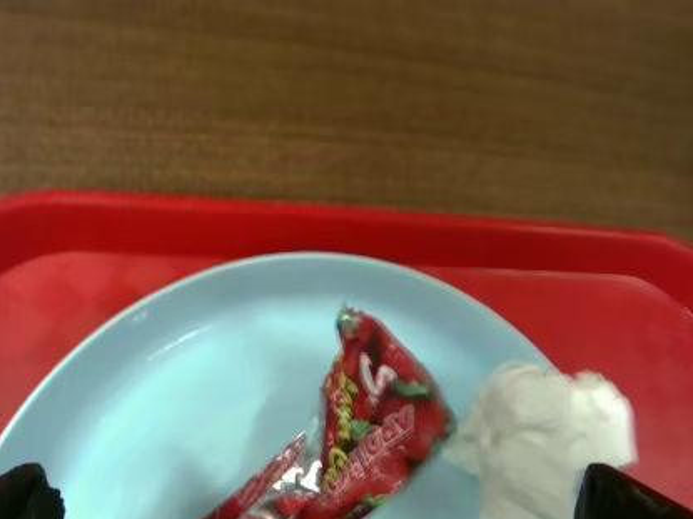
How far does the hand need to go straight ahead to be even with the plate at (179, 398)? About 58 millimeters.
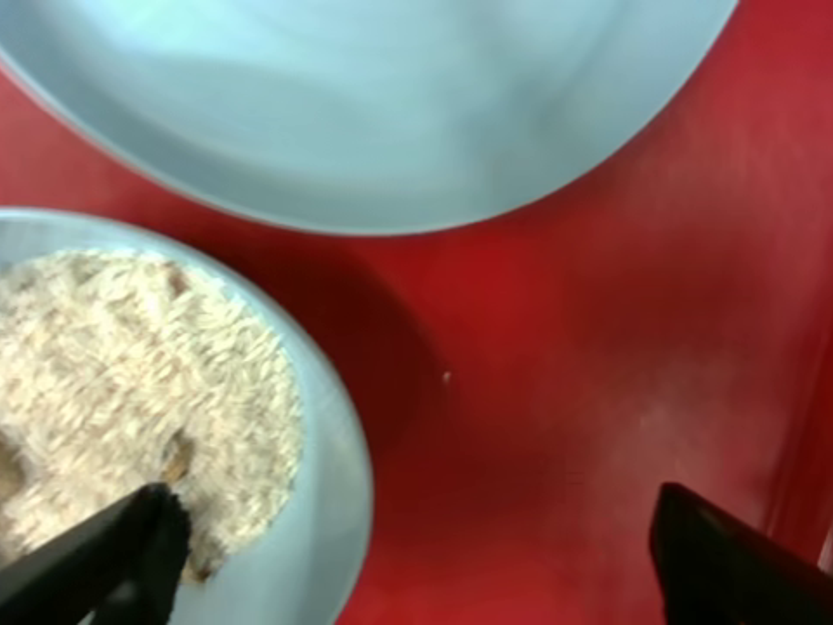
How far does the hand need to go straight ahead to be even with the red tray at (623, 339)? About 86 millimeters.
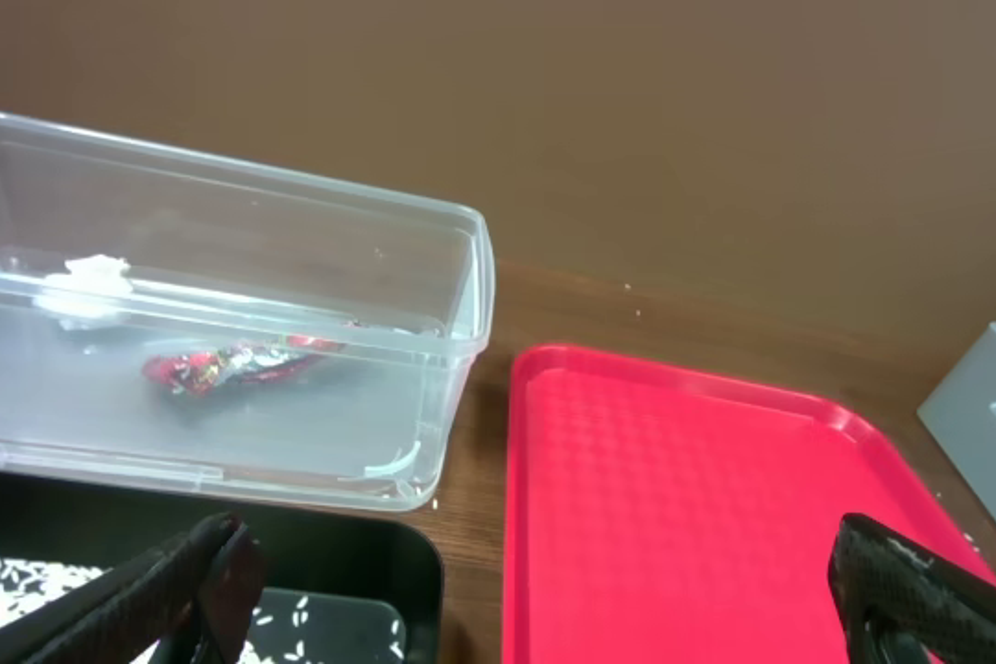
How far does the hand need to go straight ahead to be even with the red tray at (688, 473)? About 240 millimeters.
